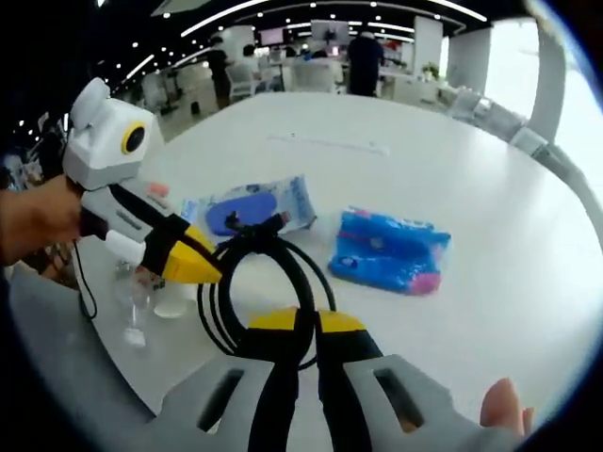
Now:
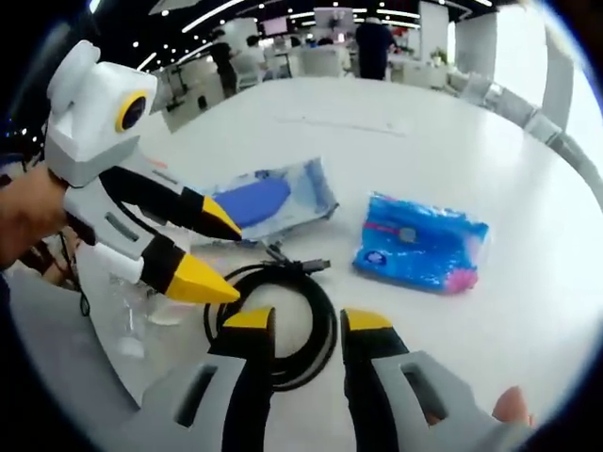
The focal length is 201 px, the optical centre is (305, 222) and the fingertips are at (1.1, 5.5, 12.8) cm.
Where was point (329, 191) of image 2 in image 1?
[310, 205]
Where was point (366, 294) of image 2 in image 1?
[339, 291]
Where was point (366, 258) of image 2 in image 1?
[339, 262]
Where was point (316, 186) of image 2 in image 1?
[299, 201]
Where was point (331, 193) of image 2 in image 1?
[311, 207]
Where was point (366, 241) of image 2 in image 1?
[339, 248]
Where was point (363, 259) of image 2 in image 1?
[336, 263]
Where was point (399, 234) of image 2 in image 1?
[370, 242]
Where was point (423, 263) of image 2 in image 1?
[390, 267]
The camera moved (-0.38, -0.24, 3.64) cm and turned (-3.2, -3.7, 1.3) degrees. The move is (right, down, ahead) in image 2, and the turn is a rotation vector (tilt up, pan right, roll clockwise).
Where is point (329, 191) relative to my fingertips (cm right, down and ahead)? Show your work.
In image 1: (310, 205)
Lens distortion: small
Corrected for the turn = (310, 205) rotated by (3.2, 3.7, -1.3) degrees = (323, 193)
Disparity in x = 323 − 329 = -6 px, too small to triangulate
Depth by eye ≈ 20.2 cm
Right of the camera = (x − centre x) × depth ÷ focal length = (329 − 305) × 20.2 ÷ 201 = 2.4 cm
Down from the camera = (y − centre y) × depth ÷ focal length = (191 − 222) × 20.2 ÷ 201 = -3.1 cm
From the fingertips = (right, down, depth) − fingertips = (2.4, -3.1, 20.2) − (1.1, 5.5, 12.8) = (1.3, -8.6, 7.4) cm
If I closed now, would that point be between the fingertips? no
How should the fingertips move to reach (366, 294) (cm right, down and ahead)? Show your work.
In image 1: (339, 291)
Lens distortion: too large to triangulate
Depth by eye ≈ 16.4 cm
Right of the camera ≈ 5.4 cm
Down from the camera ≈ 6.4 cm
From the fingertips = (right, down, depth) − fingertips = (5.4, 6.4, 16.4) − (1.1, 5.5, 12.8) = (4.3, 0.9, 3.6) cm
If I closed now, would that point be between the fingertips? no
